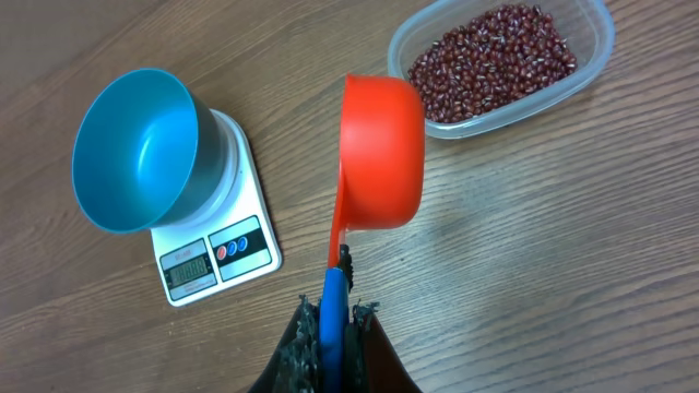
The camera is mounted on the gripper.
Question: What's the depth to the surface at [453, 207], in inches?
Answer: about 13.3 inches

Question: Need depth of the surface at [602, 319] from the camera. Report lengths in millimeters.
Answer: about 285 millimeters

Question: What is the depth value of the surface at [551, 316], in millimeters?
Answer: about 297 millimeters

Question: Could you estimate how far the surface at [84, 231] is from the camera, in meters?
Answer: about 0.499 meters

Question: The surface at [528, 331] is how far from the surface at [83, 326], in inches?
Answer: about 21.2 inches

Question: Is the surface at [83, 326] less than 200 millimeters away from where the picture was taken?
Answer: no

